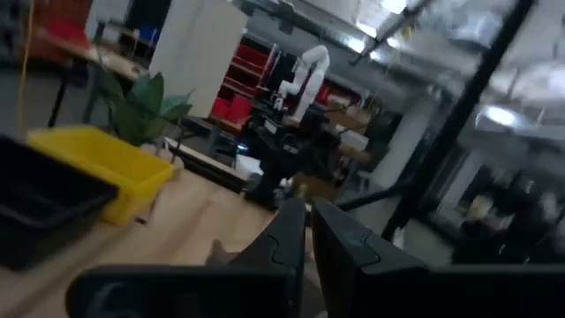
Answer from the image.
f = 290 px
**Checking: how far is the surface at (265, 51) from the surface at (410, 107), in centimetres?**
239.8

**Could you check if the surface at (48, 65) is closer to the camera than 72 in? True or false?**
false

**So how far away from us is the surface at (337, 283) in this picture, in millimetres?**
75

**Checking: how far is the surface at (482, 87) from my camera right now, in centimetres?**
71.0

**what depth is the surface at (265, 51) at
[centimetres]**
433.7

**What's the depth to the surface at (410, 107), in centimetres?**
440.5

